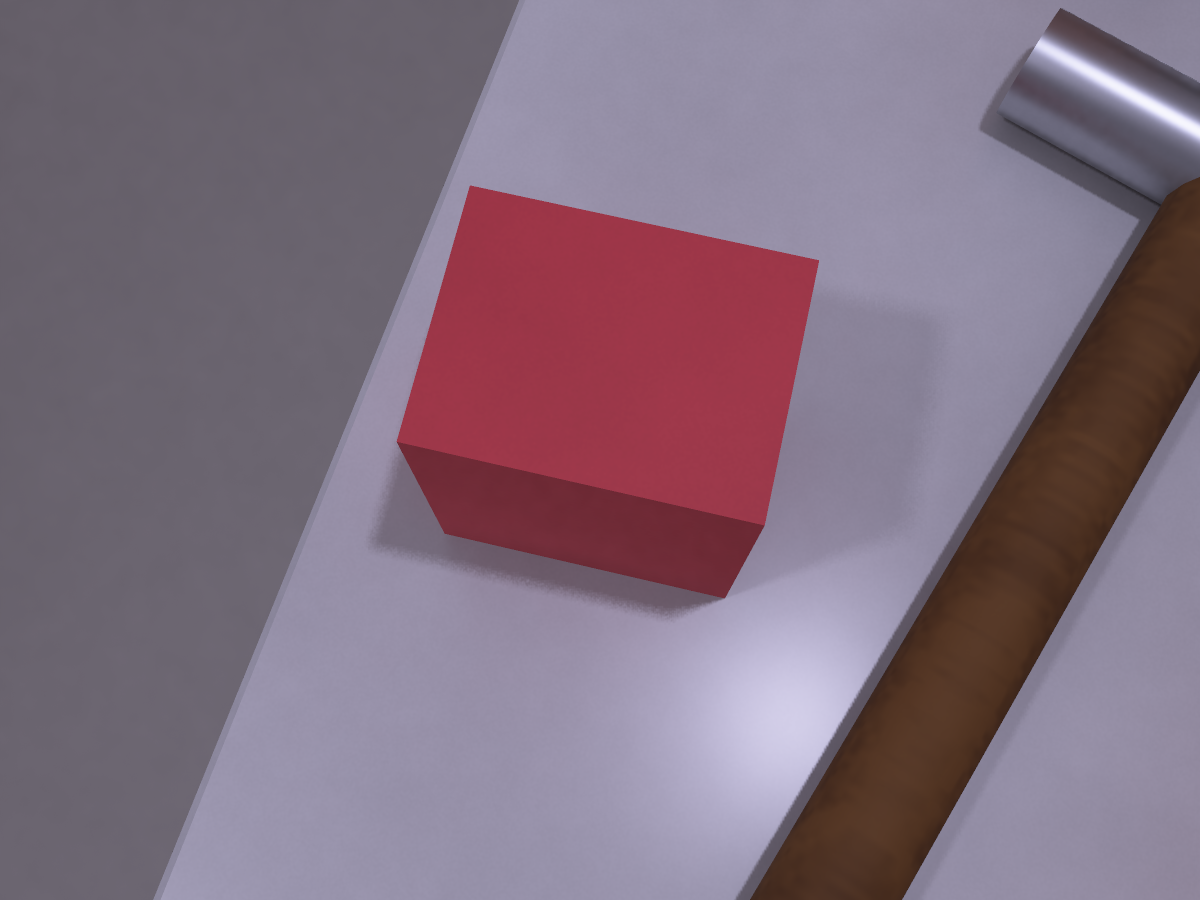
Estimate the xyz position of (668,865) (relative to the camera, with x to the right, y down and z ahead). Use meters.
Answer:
(0.014, 0.086, 0.278)

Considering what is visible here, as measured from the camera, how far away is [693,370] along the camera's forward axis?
0.755 ft

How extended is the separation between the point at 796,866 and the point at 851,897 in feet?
0.038

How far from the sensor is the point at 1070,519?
27.2cm

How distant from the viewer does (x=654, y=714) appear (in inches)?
11.29

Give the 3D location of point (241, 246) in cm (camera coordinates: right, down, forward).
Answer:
(-31.5, -17.9, 118.4)

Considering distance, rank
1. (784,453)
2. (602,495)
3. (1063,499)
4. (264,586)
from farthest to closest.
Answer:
(264,586) → (784,453) → (1063,499) → (602,495)

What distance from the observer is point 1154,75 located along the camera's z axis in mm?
298

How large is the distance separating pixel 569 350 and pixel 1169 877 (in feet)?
0.552

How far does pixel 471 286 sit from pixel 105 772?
0.949 meters

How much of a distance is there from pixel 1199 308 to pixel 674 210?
0.385 feet

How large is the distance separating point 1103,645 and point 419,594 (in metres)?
0.148

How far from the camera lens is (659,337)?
23.2 centimetres

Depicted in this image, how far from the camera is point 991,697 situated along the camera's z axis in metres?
0.264

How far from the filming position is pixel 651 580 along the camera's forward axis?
29.3cm

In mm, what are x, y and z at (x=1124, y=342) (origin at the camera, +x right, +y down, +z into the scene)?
(110, -23, 284)

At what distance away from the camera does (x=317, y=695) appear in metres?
0.288

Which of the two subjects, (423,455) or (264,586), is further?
(264,586)

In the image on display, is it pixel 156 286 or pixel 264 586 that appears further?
pixel 156 286

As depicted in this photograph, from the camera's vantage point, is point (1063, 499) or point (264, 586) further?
point (264, 586)

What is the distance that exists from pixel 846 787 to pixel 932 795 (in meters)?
0.016

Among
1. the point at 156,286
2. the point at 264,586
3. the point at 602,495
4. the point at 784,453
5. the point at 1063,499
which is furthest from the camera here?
the point at 156,286

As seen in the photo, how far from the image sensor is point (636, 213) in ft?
1.044
